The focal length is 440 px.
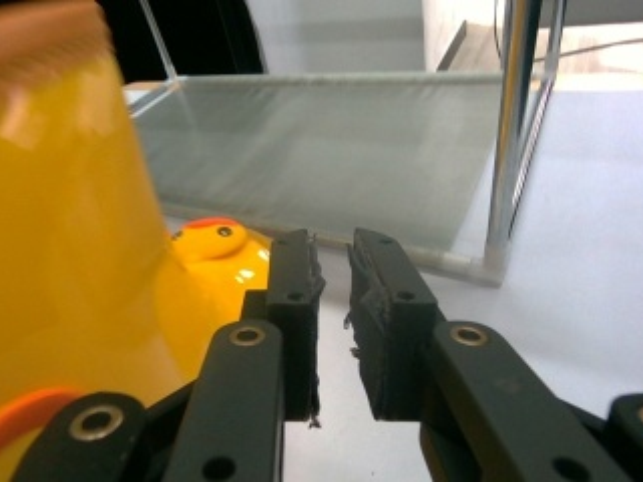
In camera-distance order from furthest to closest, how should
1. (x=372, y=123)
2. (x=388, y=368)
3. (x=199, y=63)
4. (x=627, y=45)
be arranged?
(x=627, y=45) → (x=199, y=63) → (x=372, y=123) → (x=388, y=368)

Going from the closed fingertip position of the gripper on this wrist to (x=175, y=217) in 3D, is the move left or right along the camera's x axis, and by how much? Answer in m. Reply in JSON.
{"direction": "left", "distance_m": 0.127}

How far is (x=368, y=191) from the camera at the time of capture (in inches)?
13.27

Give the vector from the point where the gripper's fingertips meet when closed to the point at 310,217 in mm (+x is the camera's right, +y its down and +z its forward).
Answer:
(-11, -26, 214)

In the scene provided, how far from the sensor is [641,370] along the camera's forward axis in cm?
20.7

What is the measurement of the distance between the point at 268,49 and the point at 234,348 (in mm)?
2086

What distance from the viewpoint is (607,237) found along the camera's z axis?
0.874 ft

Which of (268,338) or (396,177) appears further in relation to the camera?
(396,177)

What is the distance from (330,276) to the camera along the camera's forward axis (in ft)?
0.925

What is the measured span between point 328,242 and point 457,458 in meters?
0.236

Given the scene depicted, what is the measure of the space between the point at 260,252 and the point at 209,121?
0.933ft

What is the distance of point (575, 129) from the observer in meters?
0.354

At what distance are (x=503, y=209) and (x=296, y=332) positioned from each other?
0.176 metres

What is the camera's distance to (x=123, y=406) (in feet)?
0.191

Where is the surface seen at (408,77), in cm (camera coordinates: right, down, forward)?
(9.3, -17.7, 47.7)

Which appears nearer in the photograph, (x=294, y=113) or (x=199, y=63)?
(x=294, y=113)

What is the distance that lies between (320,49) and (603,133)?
5.548 feet

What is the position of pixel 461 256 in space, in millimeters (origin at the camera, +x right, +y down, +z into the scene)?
(81, 9, 262)

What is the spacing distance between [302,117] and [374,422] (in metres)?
0.326

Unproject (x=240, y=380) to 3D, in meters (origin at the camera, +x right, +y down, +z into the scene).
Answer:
(-0.012, 0.020, 0.061)

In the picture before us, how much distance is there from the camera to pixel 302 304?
0.079m

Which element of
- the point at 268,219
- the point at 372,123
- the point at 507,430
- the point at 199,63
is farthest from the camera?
the point at 199,63

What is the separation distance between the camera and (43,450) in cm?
5.0

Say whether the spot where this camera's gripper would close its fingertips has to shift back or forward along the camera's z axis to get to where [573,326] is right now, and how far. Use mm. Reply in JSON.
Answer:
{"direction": "forward", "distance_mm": 116}

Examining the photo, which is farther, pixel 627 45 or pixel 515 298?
pixel 627 45

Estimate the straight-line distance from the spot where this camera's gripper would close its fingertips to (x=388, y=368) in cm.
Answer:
3.7

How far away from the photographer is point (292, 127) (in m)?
0.438
